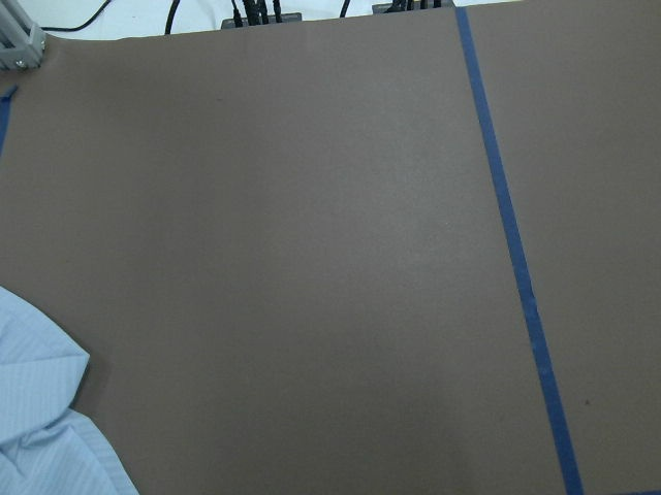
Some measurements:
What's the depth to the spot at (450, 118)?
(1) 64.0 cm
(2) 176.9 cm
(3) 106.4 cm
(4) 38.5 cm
4
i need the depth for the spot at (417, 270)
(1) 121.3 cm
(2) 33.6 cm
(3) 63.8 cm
2
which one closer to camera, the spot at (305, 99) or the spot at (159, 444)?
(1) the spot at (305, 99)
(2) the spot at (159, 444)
2
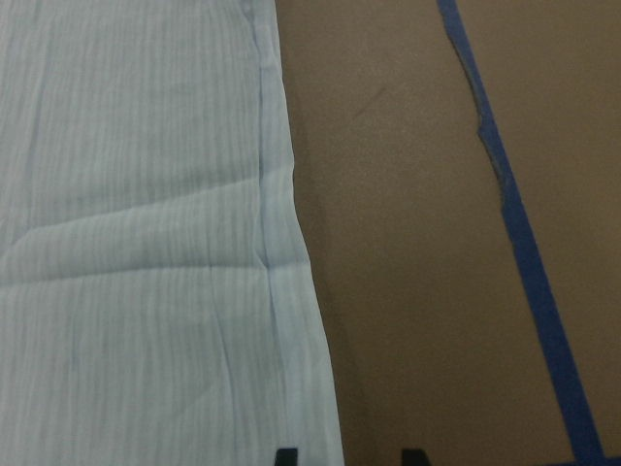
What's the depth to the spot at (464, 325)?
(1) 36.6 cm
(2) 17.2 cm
2
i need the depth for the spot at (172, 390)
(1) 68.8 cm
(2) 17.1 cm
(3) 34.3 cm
2
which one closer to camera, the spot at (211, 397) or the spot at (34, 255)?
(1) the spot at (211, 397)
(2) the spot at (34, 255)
1
